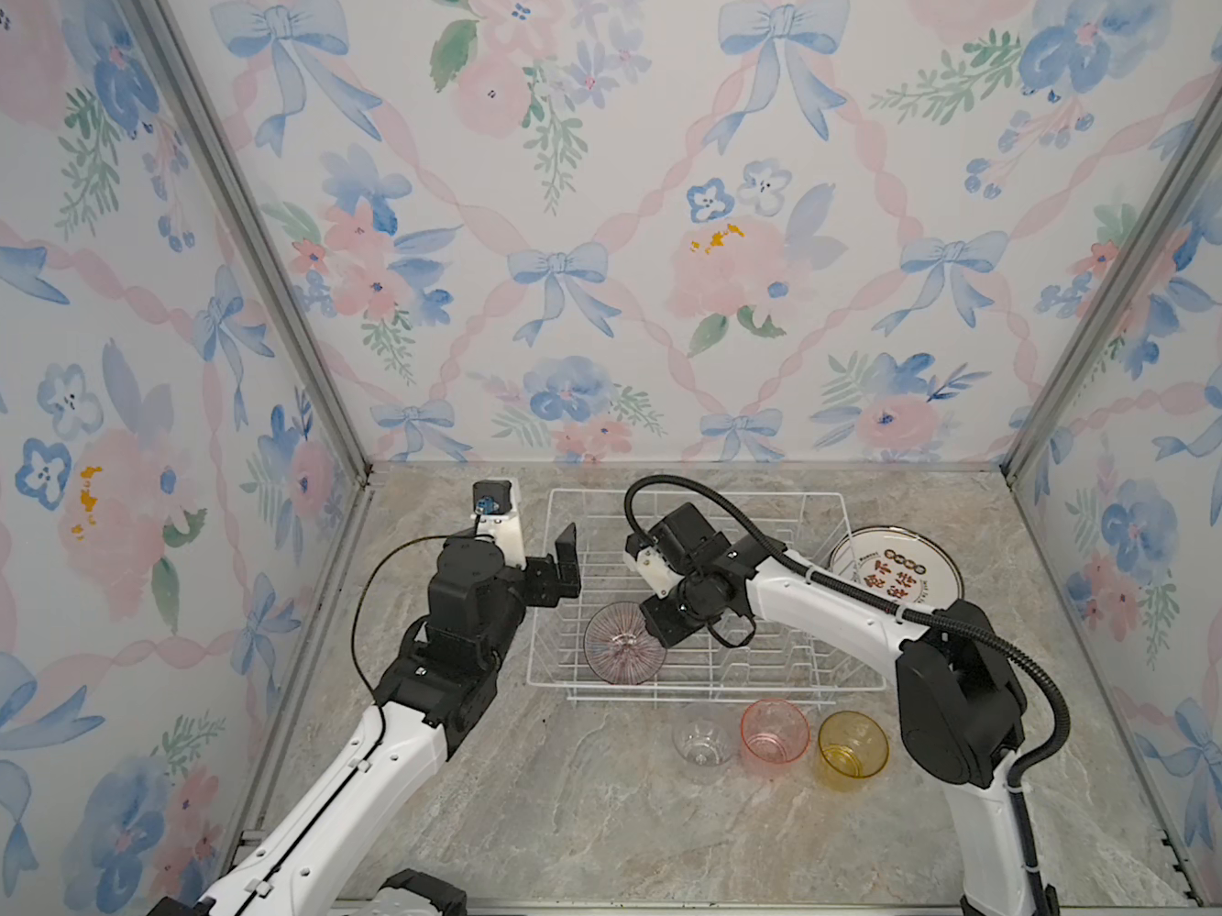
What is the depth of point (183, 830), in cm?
80.3
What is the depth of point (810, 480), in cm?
121.5
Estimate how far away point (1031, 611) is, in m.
1.04
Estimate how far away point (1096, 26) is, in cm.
76.2
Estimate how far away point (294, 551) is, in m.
1.06
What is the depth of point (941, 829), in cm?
84.5
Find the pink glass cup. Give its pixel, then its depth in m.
(773, 740), 0.906 m
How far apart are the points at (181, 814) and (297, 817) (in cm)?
47.0
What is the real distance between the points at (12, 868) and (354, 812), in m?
0.36
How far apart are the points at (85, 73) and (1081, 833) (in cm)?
136.2
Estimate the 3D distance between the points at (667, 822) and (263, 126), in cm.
98.4
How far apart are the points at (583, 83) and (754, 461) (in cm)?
66.0
